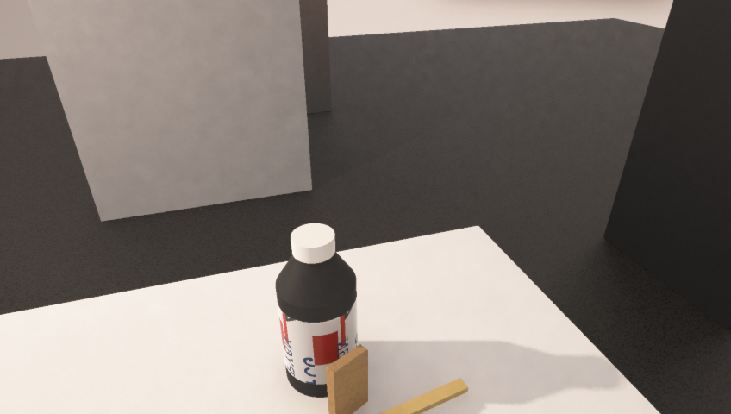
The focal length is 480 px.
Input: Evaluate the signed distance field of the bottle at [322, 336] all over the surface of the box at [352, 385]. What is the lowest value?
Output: 0.012 m.
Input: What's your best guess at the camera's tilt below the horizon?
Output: 30°.
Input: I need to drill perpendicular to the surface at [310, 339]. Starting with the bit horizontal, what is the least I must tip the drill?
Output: 0°.
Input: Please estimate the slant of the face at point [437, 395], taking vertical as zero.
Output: 89°.
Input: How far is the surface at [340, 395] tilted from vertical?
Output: 0°.
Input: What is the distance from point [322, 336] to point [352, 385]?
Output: 0.041 m.
